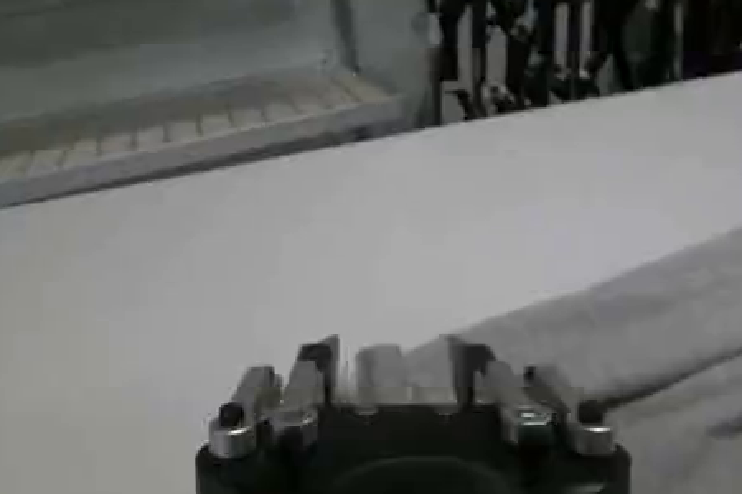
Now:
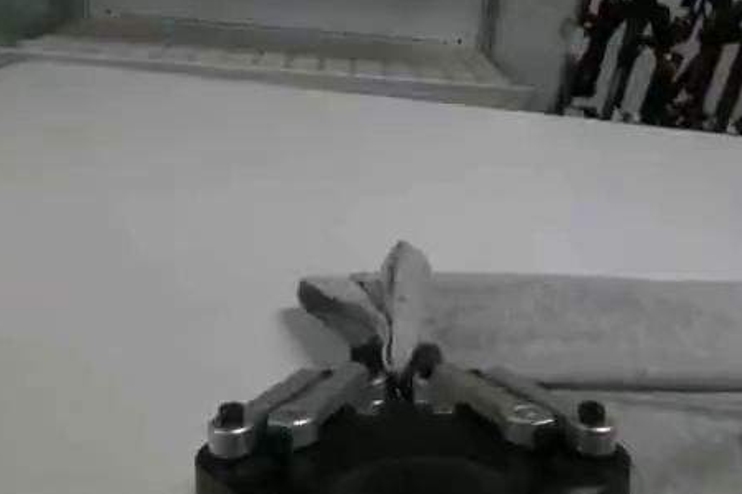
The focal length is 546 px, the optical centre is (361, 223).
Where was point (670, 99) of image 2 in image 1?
[526, 64]
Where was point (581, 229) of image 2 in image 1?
[511, 249]
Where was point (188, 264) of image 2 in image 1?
[170, 430]
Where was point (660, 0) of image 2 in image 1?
out of view
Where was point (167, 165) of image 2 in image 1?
[99, 317]
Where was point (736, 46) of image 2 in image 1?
[565, 4]
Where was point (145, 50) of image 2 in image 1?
[9, 165]
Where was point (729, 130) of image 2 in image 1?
[581, 76]
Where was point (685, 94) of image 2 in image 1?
[536, 57]
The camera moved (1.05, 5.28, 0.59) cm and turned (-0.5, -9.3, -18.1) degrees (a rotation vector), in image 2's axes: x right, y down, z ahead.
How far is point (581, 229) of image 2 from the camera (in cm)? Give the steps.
In image 1: (511, 249)
Lens distortion: small
Corrected for the turn = (511, 249) rotated by (0.5, 9.3, 18.1) degrees = (594, 308)
Shift in y = 308 − 229 = 79 px
Pixels from centre = 308 − 223 = 85 px
Depth = (focal length × move down − pixels from centre × move ahead) / shift = (546 × 5.28 − 85 × 0.59) / 79 = (2882.88 − 50.15) / 79 = 2832.73 / 79 = 35.9 cm
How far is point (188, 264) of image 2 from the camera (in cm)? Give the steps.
In image 1: (170, 430)
Lens distortion: small
Corrected for the turn = (170, 430) rotated by (0.5, 9.3, 18.1) degrees = (214, 362)
Shift in y = 362 − 264 = 98 px
Pixels from centre = 362 − 223 = 139 px
Depth = (focal length × move down − pixels from centre × move ahead) / shift = (546 × 5.28 − 139 × 0.59) / 98 = (2882.88 − 82.01) / 98 = 2800.87 / 98 = 28.6 cm
